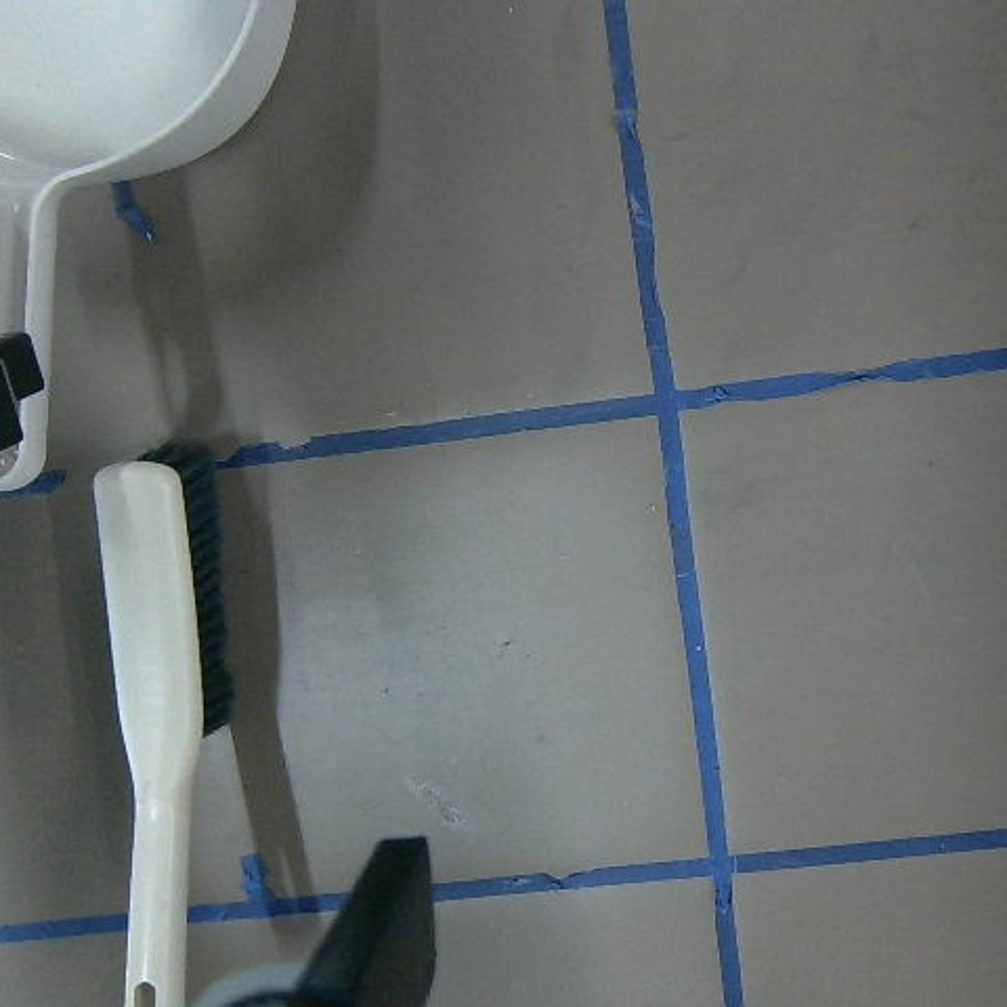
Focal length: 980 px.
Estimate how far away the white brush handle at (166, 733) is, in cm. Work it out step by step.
Real size ≈ 3.4 cm
Endpoints: (124, 736), (200, 731)
Size in the image = √((200 - 124)² + (736 - 731)²) = 76 px
Depth = focal length × real size / size in the image = 980 × 3.4 / 76 = 43.8 cm
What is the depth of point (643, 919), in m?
0.508
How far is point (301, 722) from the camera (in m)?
0.499
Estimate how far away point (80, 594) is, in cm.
49.4
